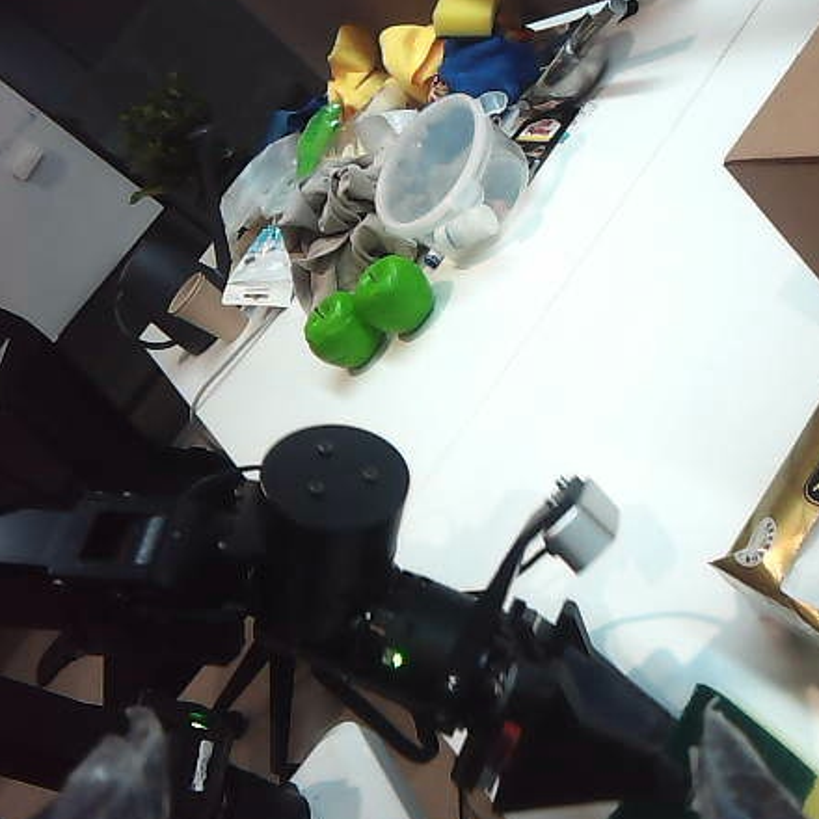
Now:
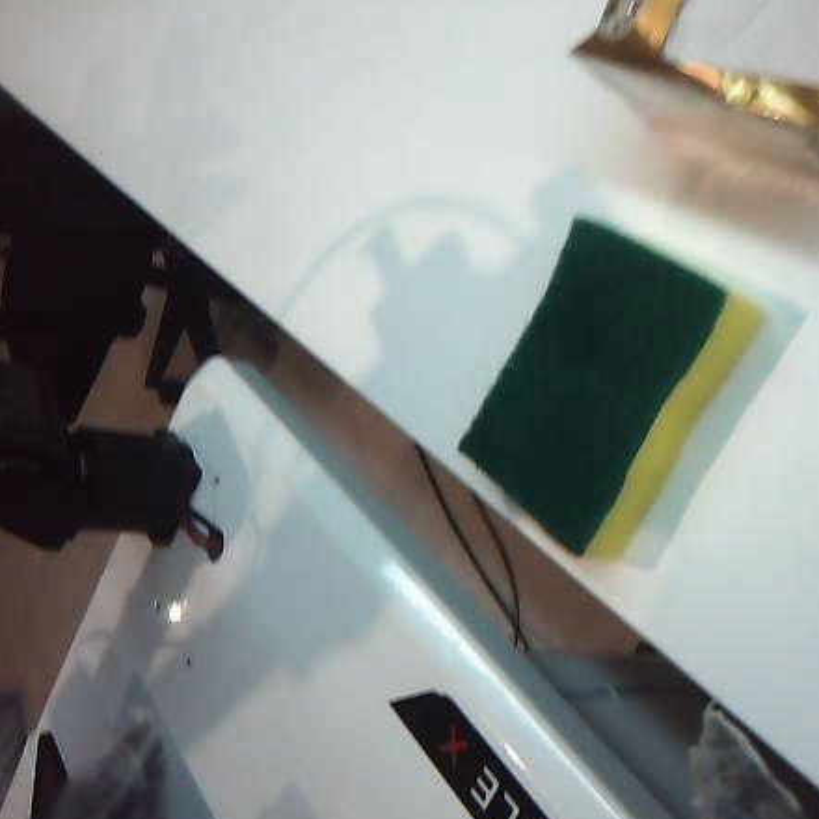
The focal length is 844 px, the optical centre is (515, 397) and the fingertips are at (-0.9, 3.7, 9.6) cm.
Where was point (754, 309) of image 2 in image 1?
out of view
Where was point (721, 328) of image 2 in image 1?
[811, 805]
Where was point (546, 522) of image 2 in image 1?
out of view
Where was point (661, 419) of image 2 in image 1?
out of view
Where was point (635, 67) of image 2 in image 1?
[759, 591]
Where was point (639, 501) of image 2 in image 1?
out of view
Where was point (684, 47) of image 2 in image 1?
[795, 589]
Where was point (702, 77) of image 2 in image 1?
[808, 613]
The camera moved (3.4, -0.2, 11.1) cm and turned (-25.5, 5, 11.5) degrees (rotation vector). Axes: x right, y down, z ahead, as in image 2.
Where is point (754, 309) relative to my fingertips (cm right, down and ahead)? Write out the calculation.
Match in image 1: out of view, so can't triangulate
Estimated depth: about 27.4 cm
Right of the camera = (x - centre x) * depth / focal length = (754 - 515) * 27.4 / 844 = 7.8 cm
Down from the camera = (y - centre y) * depth / focal length = (309 - 397) * 27.4 / 844 = -2.9 cm
Offset = (right, down, depth) - fingertips = (7.8, -2.9, 27.4) - (-0.9, 3.7, 9.6) = (8.7, -6.6, 17.8) cm
Between the fingers? no
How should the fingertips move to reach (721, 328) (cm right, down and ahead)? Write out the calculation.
Match in image 1: (811, 805)
Lens distortion: small, but there's too little parallax to triangulate reliably
Estimated depth: about 26.2 cm
Right of the camera = (x - centre x) * depth / focal length = (721 - 515) * 26.2 / 844 = 6.4 cm
Down from the camera = (y - centre y) * depth / focal length = (328 - 397) * 26.2 / 844 = -2.1 cm
Offset = (right, down, depth) - fingertips = (6.4, -2.1, 26.2) - (-0.9, 3.7, 9.6) = (7.3, -5.8, 16.6) cm
Between the fingers? no
